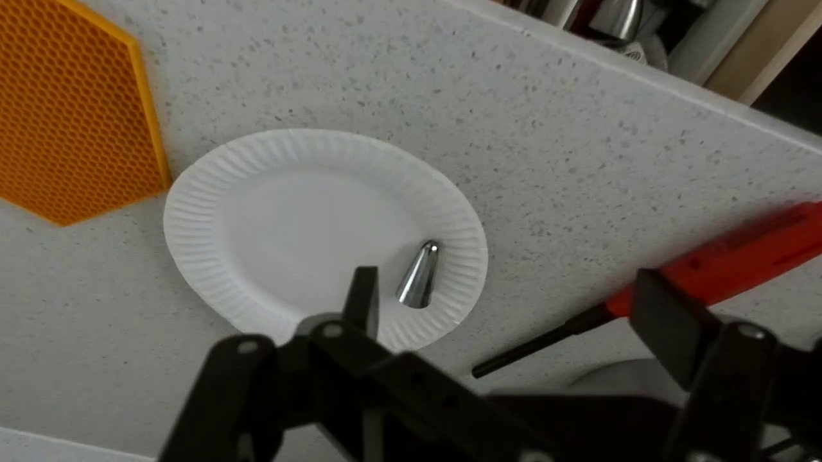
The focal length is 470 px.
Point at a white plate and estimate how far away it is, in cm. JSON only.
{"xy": [309, 218], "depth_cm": 32.6}
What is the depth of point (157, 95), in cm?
27.4
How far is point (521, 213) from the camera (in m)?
0.316
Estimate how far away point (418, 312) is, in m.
0.377
